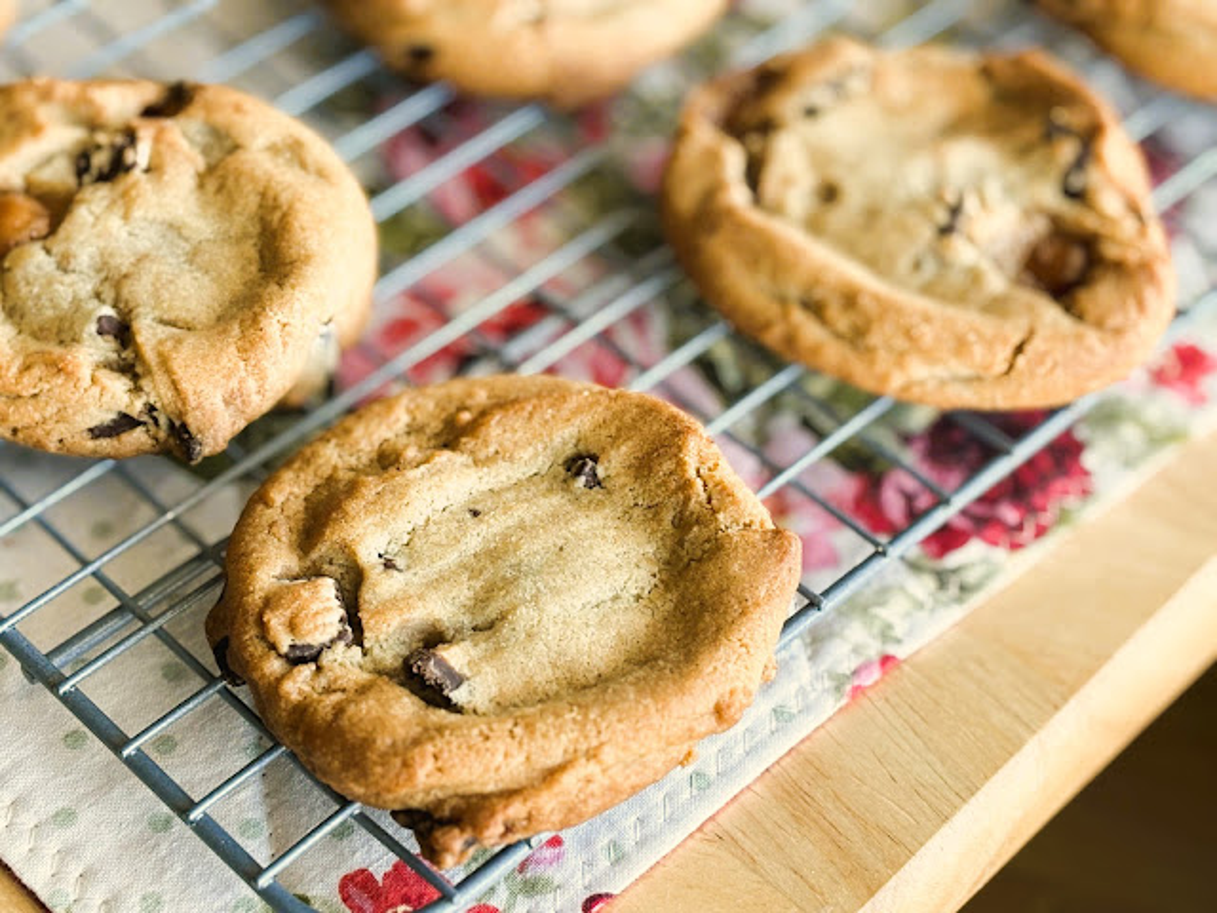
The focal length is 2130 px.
In this image, the depth of the point at (282, 56) is roughly 0.412 meters.
In this image, the depth of the chocolate chip cookie @ (504, 605) is roughly 0.301 meters.
In this image, the depth of the point at (649, 421) is roughly 0.320 meters.
In this image, the depth of the point at (1090, 288) is roughly 0.355 meters.
In this image, the depth of the point at (99, 603) is roughly 0.325 meters.
